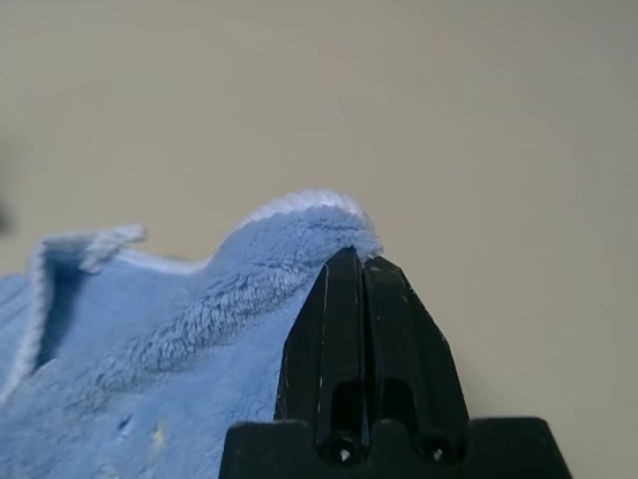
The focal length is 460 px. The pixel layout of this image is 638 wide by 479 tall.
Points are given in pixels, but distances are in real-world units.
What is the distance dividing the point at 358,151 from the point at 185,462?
23.5cm

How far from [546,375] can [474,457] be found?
16.8 centimetres

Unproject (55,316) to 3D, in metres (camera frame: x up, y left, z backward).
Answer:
(-0.035, 0.119, -0.201)

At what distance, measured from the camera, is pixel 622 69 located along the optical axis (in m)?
0.45

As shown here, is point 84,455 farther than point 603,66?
No

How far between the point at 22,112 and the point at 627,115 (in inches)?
19.57

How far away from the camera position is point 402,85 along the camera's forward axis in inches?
15.98

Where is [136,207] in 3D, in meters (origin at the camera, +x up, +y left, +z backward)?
(0.020, 0.111, -0.274)

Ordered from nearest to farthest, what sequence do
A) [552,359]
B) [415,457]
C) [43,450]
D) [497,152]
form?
1. [415,457]
2. [43,450]
3. [552,359]
4. [497,152]

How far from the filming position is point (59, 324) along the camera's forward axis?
0.20 m

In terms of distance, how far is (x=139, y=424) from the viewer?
0.530 feet

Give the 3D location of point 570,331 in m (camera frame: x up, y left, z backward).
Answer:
(-0.045, -0.123, -0.224)

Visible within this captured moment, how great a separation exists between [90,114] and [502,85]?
35.6cm

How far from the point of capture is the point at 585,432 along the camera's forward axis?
189 millimetres

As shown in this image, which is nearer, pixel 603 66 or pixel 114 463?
pixel 114 463

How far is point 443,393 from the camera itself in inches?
3.03

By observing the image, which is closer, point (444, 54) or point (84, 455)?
point (84, 455)

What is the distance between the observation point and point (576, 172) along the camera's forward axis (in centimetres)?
32.1

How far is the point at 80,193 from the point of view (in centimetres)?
28.1

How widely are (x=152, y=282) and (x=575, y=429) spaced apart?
19.2 cm

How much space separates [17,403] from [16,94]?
0.32 meters

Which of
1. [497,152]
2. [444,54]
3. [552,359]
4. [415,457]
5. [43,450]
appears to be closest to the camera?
[415,457]

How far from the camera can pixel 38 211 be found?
0.27m
